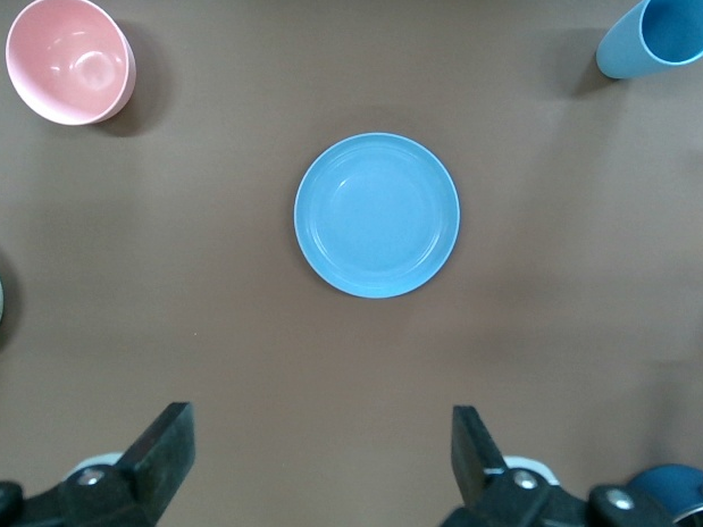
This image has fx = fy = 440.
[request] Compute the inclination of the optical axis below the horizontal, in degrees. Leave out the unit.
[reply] 81
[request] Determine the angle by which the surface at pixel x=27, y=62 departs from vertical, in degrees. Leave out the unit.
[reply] 38
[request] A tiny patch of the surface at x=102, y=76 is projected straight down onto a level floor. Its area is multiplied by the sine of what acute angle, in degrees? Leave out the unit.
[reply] 85
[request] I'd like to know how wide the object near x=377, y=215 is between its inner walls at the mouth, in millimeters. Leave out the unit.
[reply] 188
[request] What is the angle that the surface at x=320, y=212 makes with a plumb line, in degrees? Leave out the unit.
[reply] 80
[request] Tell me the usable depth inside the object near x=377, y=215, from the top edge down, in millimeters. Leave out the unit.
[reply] 12
